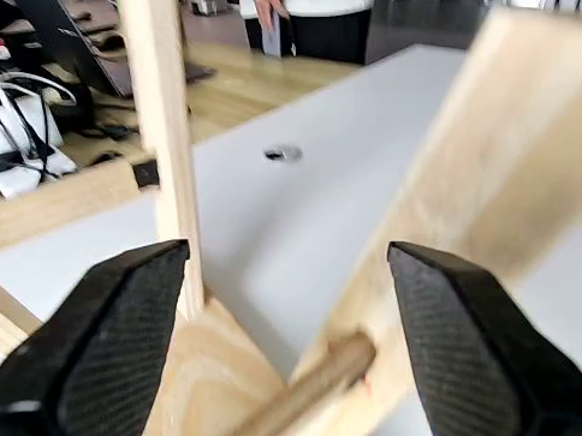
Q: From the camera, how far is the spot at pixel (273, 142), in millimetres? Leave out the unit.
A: 581
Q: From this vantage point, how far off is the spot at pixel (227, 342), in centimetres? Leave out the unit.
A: 26.9
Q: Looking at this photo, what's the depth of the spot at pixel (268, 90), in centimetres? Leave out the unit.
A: 83.4
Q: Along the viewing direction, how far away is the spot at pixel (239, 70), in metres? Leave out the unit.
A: 0.979
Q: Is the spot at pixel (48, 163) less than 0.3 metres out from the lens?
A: No
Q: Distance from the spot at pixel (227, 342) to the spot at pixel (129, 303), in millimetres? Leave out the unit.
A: 218
